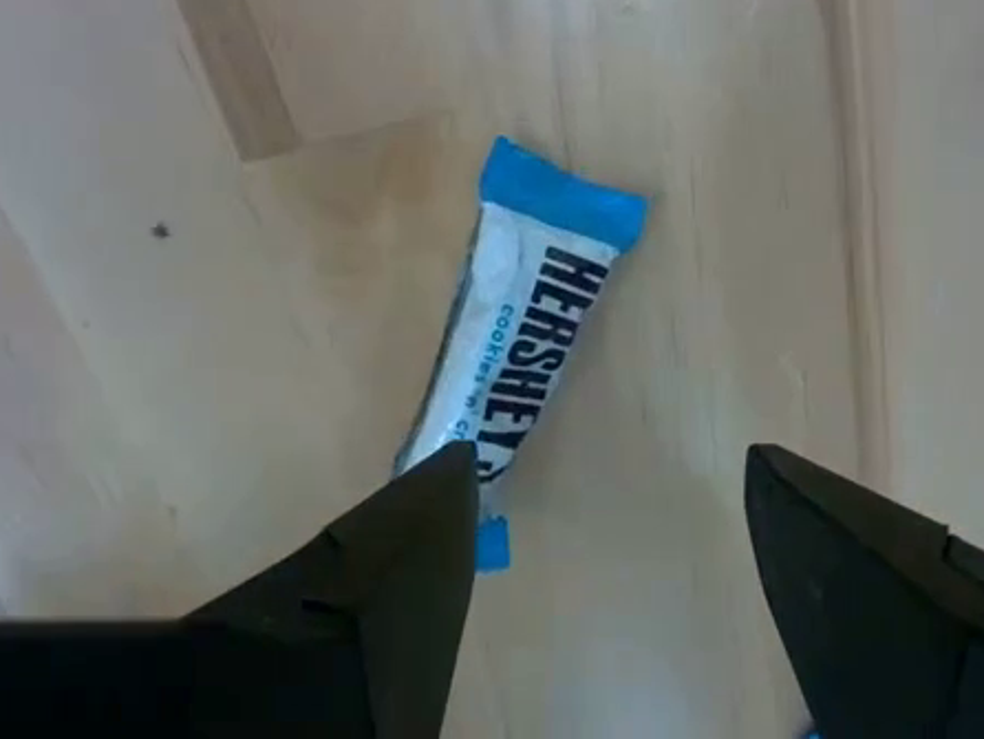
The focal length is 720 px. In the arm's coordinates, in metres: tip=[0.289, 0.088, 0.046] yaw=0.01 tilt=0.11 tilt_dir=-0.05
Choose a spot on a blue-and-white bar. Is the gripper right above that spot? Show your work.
Blue-and-white bar: pixel (515, 376)
Spot straight below the gripper: (569, 350)
Gap right in the image ≈ -0.013 m
Gap up in the image ≈ 0.002 m
Image right, in the arm's axes = (cos(yaw), sin(yaw)) = (cos(0.01), sin(0.01)) = (1.000, 0.010)
Image up, in the arm's axes = (-sin(yaw), cos(yaw)) = (-0.010, 1.000)
Move = gap right * image right + gap up * image up = -0.013 * (1.000, 0.010) + 0.002 * (-0.010, 1.000) = (-0.013, 0.002) m
New position = tip + move = (0.289, 0.088) + (-0.013, 0.002) = (0.276, 0.090) m
Distance to move = sqrt((-0.013)^2 + 0.002^2) = 0.013 m
Lined up (within 0.02 m)? 0.013 < 0.02, so yes
